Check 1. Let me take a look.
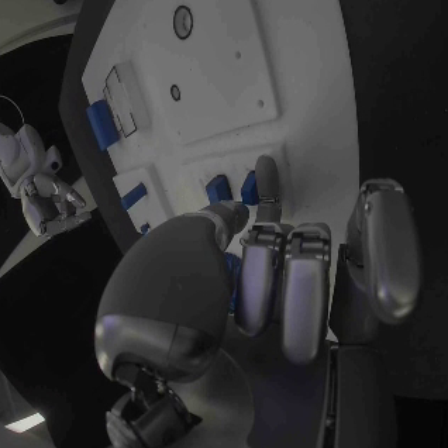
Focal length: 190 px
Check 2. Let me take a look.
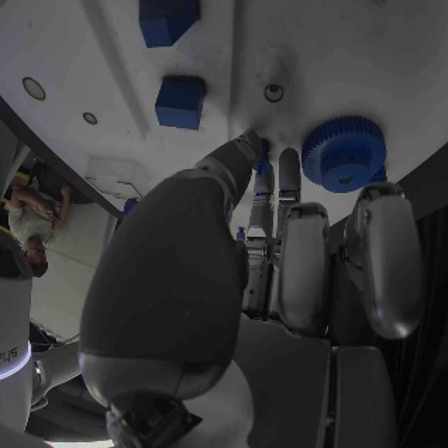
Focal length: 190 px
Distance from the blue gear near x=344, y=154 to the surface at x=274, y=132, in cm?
5
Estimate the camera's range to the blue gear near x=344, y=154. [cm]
10
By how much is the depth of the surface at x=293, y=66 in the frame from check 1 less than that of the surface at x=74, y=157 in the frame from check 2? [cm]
9
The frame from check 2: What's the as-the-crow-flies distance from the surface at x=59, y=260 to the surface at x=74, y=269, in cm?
22
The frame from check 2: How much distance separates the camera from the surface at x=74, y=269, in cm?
172
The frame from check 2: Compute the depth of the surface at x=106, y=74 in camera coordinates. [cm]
8
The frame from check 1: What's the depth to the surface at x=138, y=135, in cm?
25
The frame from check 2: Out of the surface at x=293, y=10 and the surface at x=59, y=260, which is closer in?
surface at x=293, y=10
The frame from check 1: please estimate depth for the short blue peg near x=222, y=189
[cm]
17
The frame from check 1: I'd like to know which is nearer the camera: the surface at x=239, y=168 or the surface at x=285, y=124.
surface at x=285, y=124
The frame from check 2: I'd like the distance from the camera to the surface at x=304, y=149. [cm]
12
